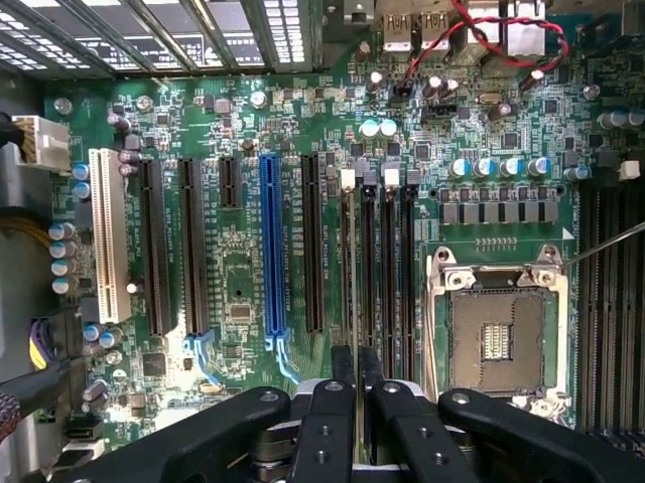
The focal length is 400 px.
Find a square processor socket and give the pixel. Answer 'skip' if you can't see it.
(493, 342)
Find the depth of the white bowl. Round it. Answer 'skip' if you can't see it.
skip
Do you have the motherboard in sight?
Yes.
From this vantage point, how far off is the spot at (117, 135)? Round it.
0.20 m.
